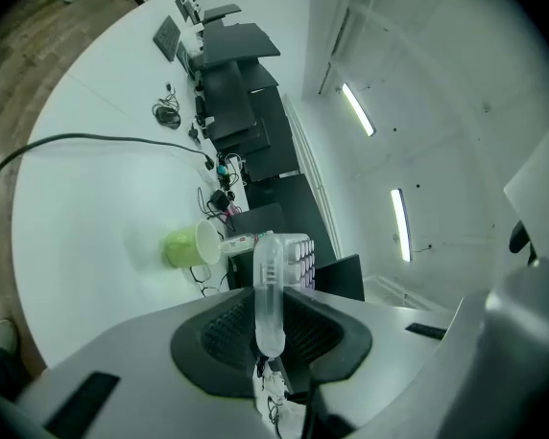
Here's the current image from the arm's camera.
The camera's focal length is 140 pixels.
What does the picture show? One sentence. A sideways fisheye view shows a gripper holding a clear object near a white table with a green cup, cables and a row of dark monitors.
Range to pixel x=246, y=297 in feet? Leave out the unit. 0.3
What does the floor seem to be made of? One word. Wood
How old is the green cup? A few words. Can't tell from the photo.
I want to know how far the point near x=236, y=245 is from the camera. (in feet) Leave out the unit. 1.4
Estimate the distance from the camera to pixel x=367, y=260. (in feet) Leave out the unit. 10.3
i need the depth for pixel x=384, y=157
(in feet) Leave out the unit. 8.0
